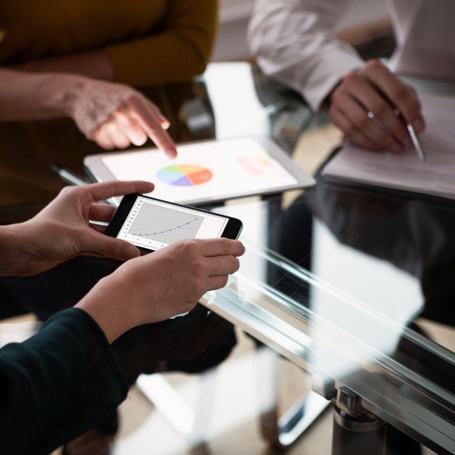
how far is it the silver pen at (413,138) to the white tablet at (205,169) 24 cm
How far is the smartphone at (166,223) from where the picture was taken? 79 cm
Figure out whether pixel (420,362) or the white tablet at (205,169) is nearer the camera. pixel (420,362)
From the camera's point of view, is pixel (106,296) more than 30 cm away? yes
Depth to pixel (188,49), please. 117 cm
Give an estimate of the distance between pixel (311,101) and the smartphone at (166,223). 36 cm
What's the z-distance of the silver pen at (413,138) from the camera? 95 cm
